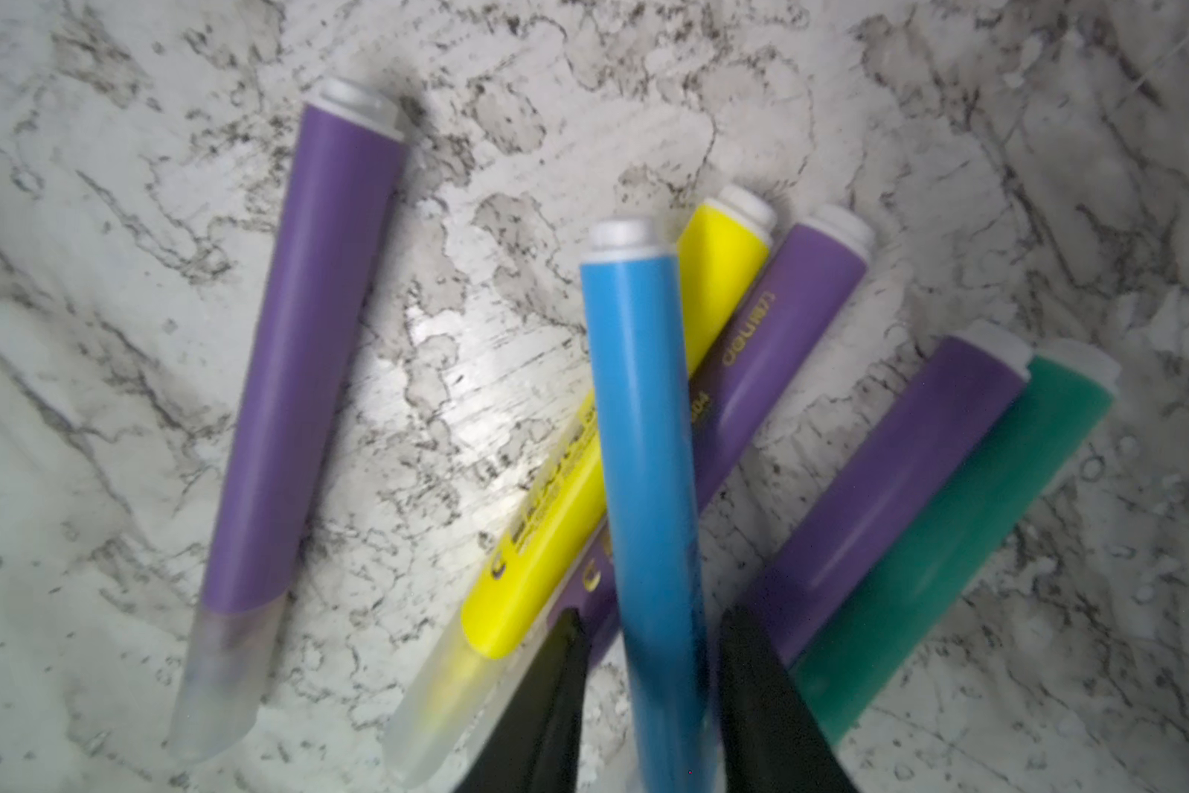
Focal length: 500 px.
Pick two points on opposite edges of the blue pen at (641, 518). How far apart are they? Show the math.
Real span ≈ 1.4 cm
Endpoints: (609, 521), (696, 513)
Span in the image = √((696 − 609)² + (521 − 513)²) = 87 px
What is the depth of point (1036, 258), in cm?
10.0
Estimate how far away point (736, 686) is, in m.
0.075
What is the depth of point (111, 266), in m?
0.101
